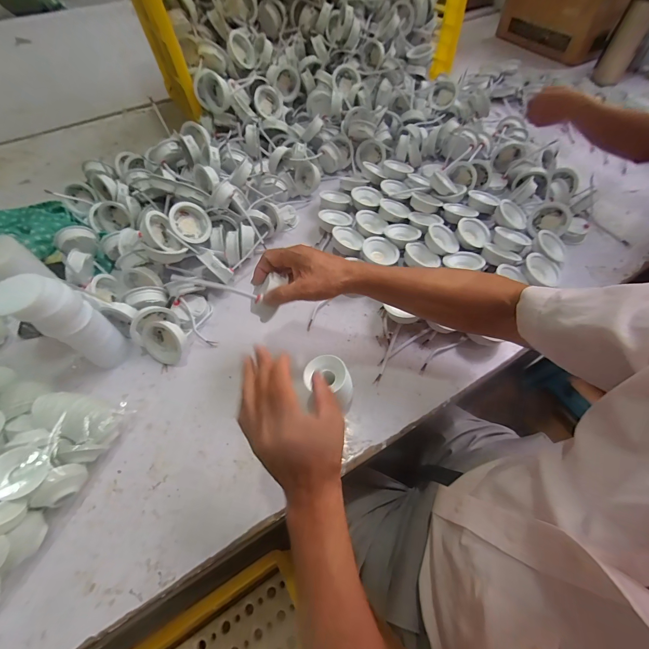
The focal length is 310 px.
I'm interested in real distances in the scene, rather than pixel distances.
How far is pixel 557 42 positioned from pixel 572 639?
151.4 centimetres

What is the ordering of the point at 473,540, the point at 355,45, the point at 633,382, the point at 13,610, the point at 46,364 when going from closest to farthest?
the point at 633,382
the point at 473,540
the point at 13,610
the point at 46,364
the point at 355,45

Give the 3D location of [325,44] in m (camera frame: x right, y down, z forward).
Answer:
(0.005, -0.715, 0.803)

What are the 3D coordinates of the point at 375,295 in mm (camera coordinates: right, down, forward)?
(65, -36, 392)

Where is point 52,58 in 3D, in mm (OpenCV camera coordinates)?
(-1057, -1036, 1258)

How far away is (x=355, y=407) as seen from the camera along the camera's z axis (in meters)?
0.461

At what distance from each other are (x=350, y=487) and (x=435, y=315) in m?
0.331

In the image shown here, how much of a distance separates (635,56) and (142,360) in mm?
1550

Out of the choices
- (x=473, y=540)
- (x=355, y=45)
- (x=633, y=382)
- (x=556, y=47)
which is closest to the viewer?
(x=633, y=382)

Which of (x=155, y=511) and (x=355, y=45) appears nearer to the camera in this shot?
(x=155, y=511)

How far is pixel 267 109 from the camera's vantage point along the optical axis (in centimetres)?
76.3

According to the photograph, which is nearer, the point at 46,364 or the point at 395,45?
the point at 46,364

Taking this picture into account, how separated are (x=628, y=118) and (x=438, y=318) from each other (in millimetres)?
630

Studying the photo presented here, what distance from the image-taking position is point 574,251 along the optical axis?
0.588m

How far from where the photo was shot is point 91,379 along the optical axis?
0.512m

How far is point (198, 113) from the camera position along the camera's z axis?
2.423ft

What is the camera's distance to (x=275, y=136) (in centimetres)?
76.3

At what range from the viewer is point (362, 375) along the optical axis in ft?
1.596

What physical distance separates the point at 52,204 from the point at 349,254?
27.44 inches

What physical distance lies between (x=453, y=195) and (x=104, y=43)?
4.841ft

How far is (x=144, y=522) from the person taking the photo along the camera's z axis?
40.2cm

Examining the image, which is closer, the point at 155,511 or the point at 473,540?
the point at 473,540

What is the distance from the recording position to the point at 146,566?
379mm
